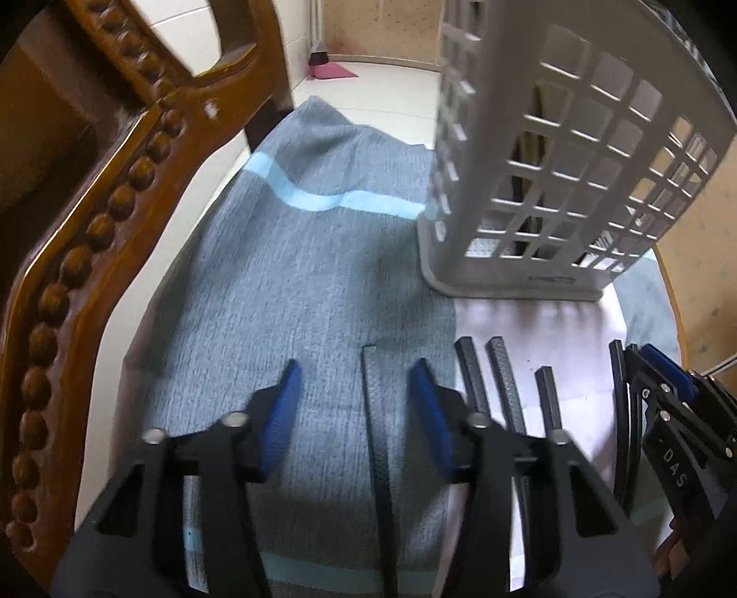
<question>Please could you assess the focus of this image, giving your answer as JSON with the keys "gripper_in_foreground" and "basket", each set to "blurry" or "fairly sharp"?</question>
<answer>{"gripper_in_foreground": "blurry", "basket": "fairly sharp"}</answer>
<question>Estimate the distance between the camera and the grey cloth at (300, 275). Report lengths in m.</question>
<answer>0.146 m</answer>
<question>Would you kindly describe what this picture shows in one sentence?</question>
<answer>A robot gripper's view shows a white perforated basket and several thin, dark sticks on a grey-blue cloth with light blue stripes, next to a piece of carved brown wood.</answer>
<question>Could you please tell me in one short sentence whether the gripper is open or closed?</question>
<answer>The gripper is open.</answer>
